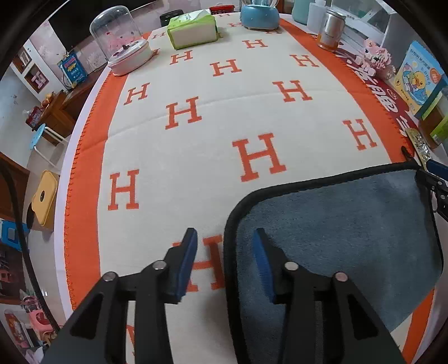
closer one (pixel (309, 284), the orange-bordered blanket at pixel (196, 156)):
pixel (309, 284)
pixel (276, 121) distance from viewpoint (cm):
17.5
pixel (208, 84) distance from lens (cm):
20.8
proximity winner pixel (136, 109) vs pixel (212, 150):
pixel (212, 150)
pixel (172, 287) depth value (cm):
6.7
depth of pixel (167, 289) (cm):
6.6
